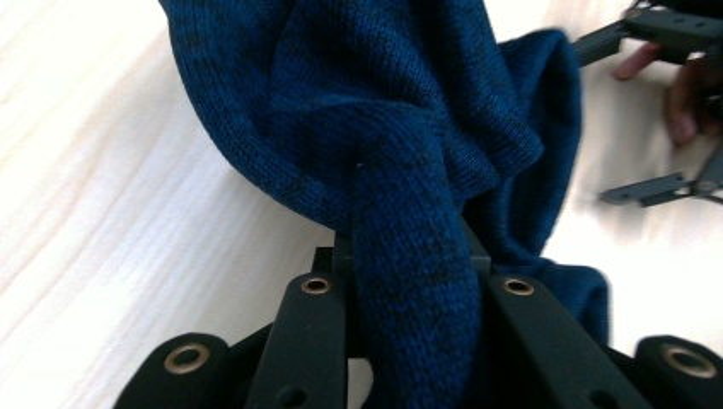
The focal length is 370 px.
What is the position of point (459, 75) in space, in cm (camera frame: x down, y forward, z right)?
(-3.6, 10.3, 2.7)

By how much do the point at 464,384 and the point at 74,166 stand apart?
198mm

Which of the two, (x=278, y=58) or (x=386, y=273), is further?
(x=278, y=58)

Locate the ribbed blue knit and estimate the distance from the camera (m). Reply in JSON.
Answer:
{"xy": [384, 128], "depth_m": 0.084}

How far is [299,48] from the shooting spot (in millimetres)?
100

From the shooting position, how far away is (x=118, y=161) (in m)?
0.18

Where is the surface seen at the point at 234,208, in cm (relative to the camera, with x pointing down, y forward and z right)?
(0.2, 18.6, -6.4)

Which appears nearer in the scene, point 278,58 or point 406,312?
point 406,312

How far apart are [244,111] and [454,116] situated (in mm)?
58

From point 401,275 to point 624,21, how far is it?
0.842ft

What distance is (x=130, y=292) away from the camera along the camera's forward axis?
0.17m

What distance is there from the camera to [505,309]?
6.9 cm

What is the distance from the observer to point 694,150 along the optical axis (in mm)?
264

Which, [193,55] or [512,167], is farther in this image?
[512,167]

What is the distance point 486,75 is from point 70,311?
0.626 ft

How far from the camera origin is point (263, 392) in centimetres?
5.0

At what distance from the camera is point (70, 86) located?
186mm

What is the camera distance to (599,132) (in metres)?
0.25
